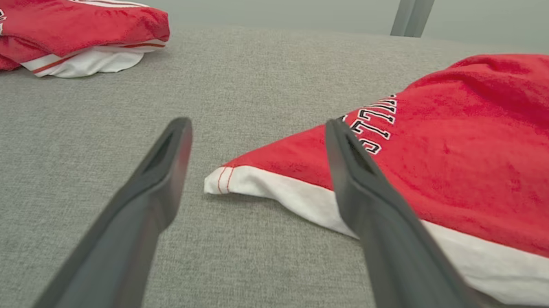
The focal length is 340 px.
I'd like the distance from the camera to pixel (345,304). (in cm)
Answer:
18
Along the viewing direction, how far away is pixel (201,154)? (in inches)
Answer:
9
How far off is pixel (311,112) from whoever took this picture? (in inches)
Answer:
11
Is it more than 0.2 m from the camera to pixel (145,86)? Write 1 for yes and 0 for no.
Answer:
1
